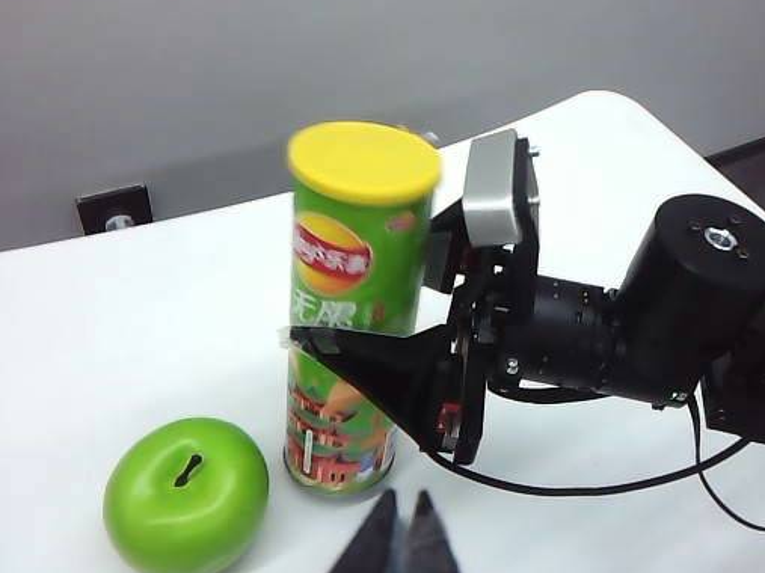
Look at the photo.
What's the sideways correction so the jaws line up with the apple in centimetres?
The off-center distance of the apple from the gripper centerline is 13.1 centimetres left.
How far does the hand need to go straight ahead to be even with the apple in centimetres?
The forward distance from the fingertips along the gripper's axis to the apple is 16.4 centimetres.
